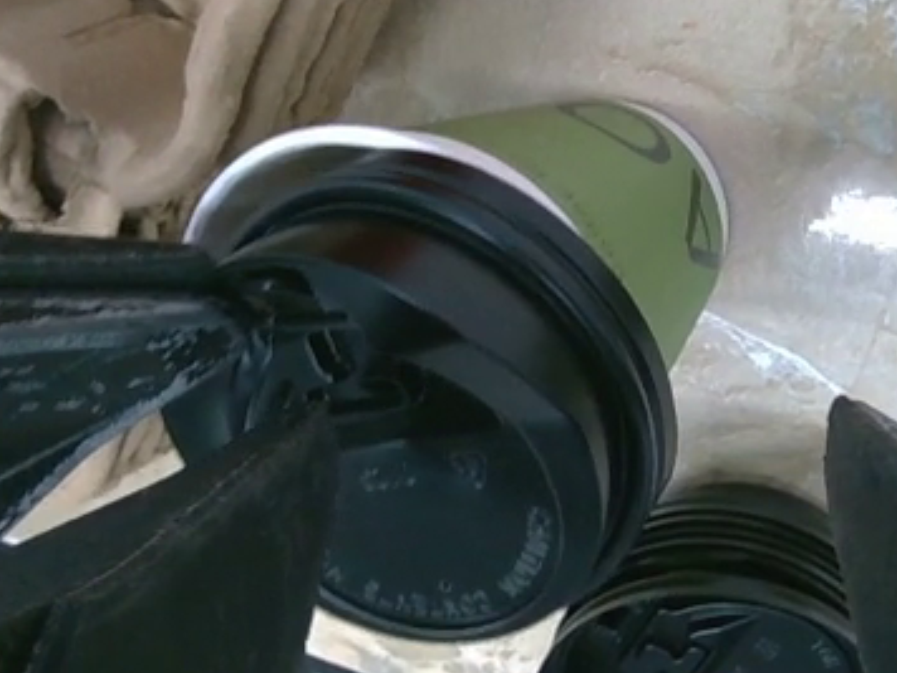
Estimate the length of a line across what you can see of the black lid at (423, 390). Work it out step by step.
True size ≈ 7.9 cm
Opposite edges: (257, 209), (596, 578)
Size in the image = √((596 - 257)² + (578 - 209)²) = 501 px
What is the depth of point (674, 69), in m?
0.243
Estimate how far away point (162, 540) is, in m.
0.090
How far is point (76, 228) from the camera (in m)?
0.228
